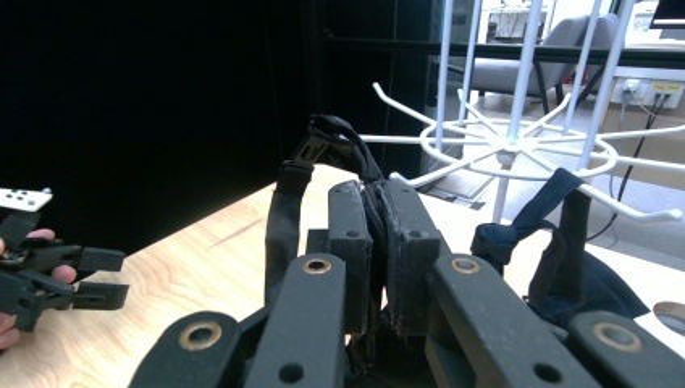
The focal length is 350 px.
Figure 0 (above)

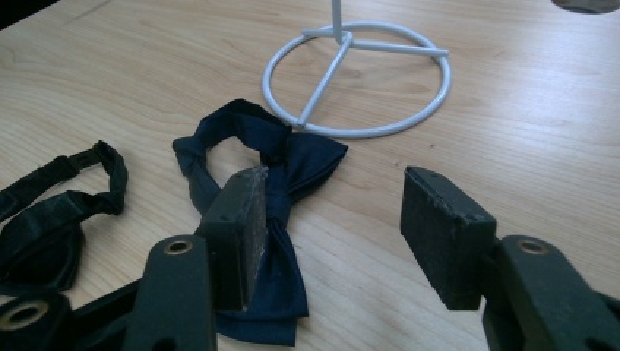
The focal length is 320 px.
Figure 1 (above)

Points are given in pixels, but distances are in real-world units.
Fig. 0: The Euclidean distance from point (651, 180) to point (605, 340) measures 60.9 inches.
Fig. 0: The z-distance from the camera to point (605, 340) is 2.2 inches.
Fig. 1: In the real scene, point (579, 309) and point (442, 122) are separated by 6.4 inches, point to point.
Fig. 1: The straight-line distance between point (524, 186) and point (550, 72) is 4.2 inches.
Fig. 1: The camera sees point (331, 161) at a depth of 7.0 inches.
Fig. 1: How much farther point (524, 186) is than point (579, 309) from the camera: 4.4 inches.
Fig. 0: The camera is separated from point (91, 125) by 34.6 inches.
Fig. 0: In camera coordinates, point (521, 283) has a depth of 14.8 inches.
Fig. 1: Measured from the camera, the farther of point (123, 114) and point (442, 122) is point (123, 114).
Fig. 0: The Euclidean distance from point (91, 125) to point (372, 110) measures 38.4 inches.
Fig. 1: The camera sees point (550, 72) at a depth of 8.5 inches.
